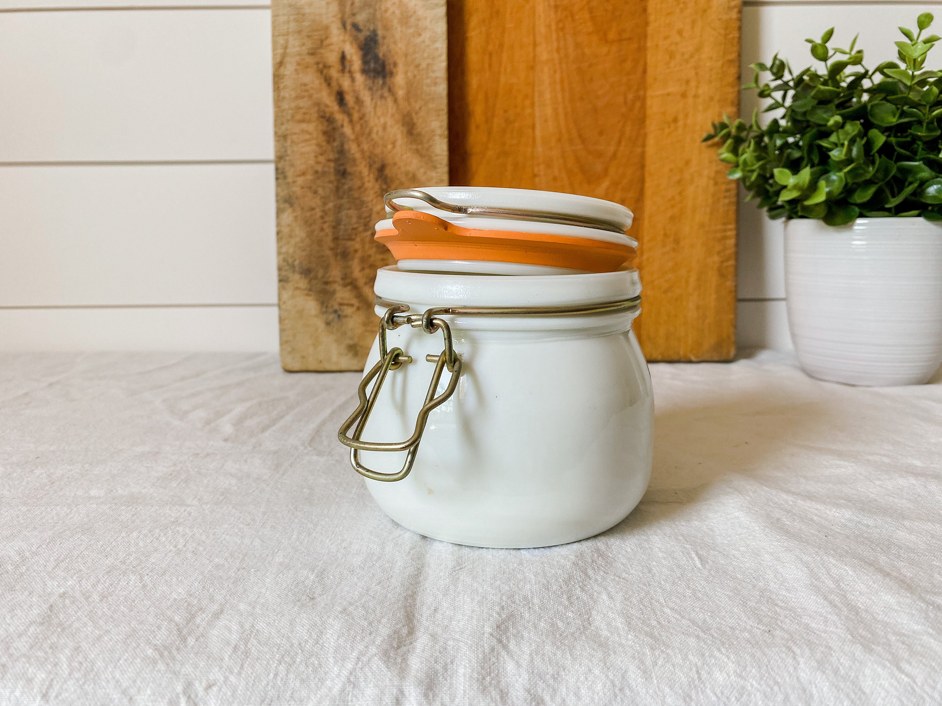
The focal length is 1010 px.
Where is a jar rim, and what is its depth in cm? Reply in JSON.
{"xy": [505, 288], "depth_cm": 34.9}
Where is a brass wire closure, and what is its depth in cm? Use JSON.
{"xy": [442, 361], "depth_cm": 34.7}
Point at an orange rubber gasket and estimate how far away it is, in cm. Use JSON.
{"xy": [496, 245], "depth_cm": 35.5}
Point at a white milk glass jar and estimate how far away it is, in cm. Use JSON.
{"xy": [506, 406], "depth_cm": 35.2}
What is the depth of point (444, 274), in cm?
36.6
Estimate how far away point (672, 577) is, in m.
0.355
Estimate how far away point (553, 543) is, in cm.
37.4
